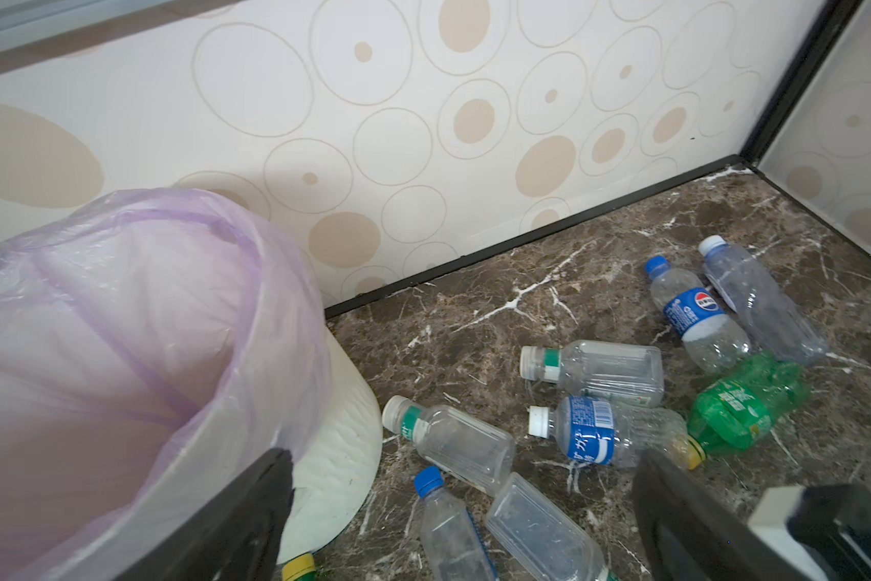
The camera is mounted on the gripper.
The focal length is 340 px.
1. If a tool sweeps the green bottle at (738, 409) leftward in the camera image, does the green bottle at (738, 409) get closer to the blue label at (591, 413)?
yes
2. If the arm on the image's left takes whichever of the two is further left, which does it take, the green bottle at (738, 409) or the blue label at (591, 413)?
the blue label
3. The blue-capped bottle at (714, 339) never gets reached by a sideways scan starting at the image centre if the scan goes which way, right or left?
left
